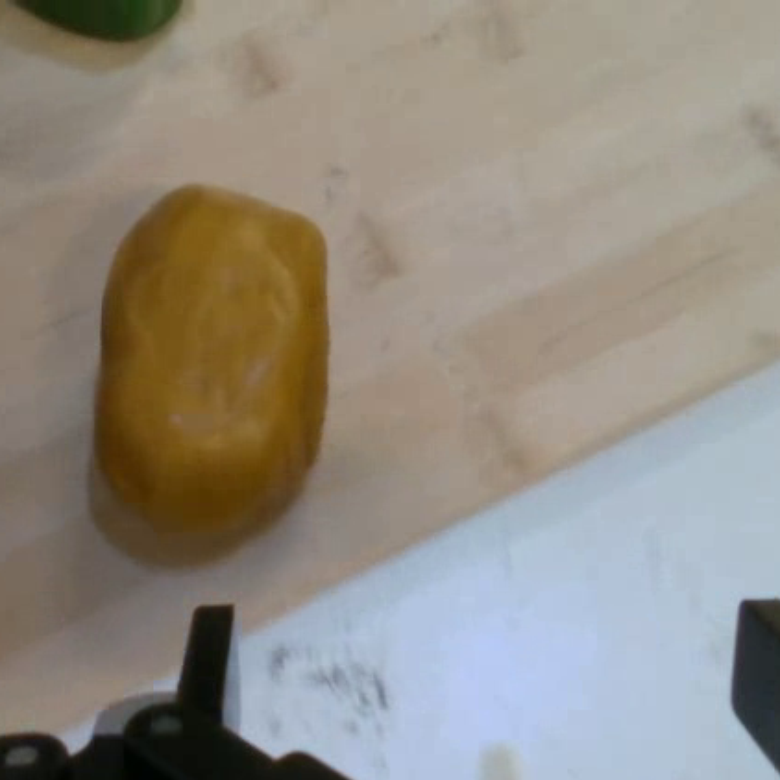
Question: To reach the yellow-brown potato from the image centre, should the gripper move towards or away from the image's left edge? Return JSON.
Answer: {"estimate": "towards"}

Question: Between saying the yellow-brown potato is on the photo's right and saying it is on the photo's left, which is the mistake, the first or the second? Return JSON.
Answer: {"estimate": "the first"}

